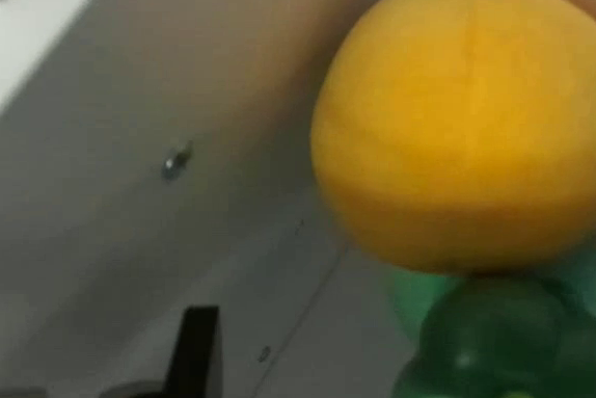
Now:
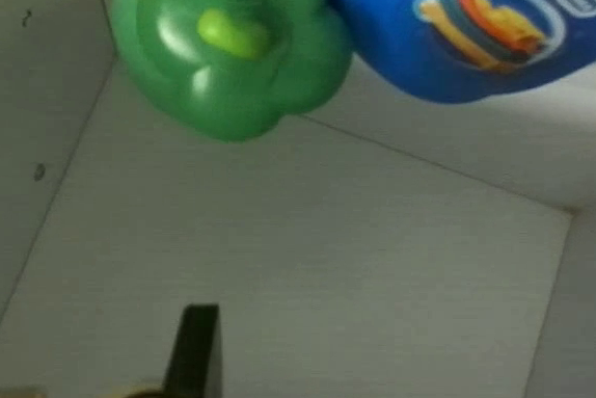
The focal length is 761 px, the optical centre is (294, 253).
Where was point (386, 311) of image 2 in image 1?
out of view
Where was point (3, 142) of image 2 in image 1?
[248, 338]
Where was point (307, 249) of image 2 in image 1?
out of view
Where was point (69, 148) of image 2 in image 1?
[296, 329]
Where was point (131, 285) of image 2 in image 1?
out of view
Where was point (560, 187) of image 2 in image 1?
out of view
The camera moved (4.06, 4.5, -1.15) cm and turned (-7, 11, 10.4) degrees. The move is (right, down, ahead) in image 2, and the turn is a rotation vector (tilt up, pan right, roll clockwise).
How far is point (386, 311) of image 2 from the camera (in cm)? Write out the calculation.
Match in image 1: out of view, so can't triangulate
Depth ~ 33.7 cm
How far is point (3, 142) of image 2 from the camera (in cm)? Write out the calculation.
Match in image 1: (248, 338)
Lens distortion: small
With the camera's turn undone = (248, 338) rotated by (7, -11, -10.4) degrees = (107, 267)
Disparity in y = 267 - 142 = 125 px
Pixels from centre = 267 - 253 = 14 px
Depth = (focal length * move down - pixels from centre * move ahead) / disparity = (761 * 4.5 - 14 * (-1.15)) / 125 = (3424.5 - (-16.1)) / 125 = 3440.6 / 125 = 27.5 cm
